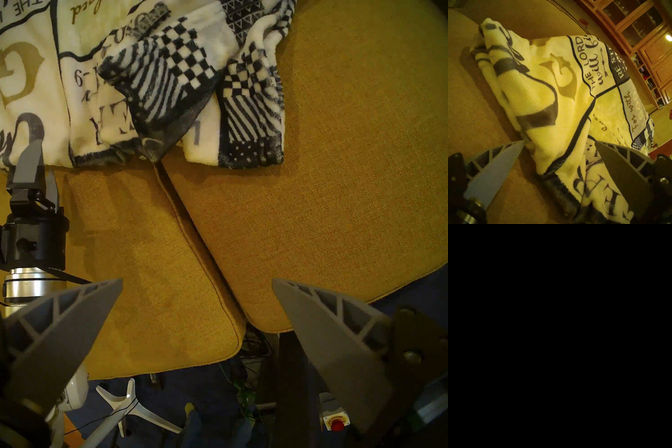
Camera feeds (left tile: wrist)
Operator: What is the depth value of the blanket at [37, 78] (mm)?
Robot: ~279 millimeters
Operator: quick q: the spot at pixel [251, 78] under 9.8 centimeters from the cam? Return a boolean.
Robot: false
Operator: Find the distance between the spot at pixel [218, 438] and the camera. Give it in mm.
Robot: ~1049 millimeters
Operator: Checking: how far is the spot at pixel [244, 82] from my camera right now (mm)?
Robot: ~225 millimeters
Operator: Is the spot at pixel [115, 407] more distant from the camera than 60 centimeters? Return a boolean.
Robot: true
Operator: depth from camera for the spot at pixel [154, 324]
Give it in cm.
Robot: ~34.5 centimeters
